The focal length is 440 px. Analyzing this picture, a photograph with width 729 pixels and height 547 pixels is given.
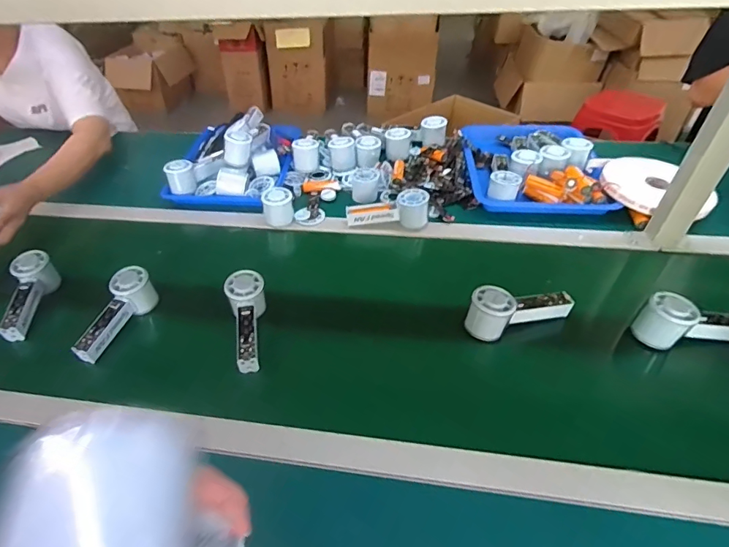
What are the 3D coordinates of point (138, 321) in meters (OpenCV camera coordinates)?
(-0.361, 0.076, 0.666)

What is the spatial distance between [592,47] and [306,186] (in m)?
2.118

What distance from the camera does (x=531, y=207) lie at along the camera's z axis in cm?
85.3

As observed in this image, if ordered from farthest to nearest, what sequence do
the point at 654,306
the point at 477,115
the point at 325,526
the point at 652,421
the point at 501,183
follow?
the point at 477,115
the point at 652,421
the point at 501,183
the point at 654,306
the point at 325,526

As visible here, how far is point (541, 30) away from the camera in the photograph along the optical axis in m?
2.396

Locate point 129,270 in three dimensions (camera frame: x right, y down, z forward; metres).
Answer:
(-0.351, -0.004, 0.622)

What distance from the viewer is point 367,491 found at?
0.470 metres

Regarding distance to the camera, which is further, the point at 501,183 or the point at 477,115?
the point at 477,115

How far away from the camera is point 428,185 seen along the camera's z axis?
0.914 metres

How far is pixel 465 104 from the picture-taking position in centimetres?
208.0

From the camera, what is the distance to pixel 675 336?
2.014ft

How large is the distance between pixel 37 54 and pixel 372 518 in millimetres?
1130

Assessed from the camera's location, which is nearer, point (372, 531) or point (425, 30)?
point (372, 531)

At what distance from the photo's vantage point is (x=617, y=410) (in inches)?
39.01

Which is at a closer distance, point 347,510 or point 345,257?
point 347,510

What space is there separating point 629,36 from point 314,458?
8.312 feet

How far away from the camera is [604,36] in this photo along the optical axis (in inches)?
90.09

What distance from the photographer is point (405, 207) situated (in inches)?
31.07

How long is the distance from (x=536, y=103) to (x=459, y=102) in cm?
67.8

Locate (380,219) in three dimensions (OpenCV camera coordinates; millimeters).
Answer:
(26, -98, 812)

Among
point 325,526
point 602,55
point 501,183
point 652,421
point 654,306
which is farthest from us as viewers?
point 602,55

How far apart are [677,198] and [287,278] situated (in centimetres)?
66.8

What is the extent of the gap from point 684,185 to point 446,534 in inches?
24.16
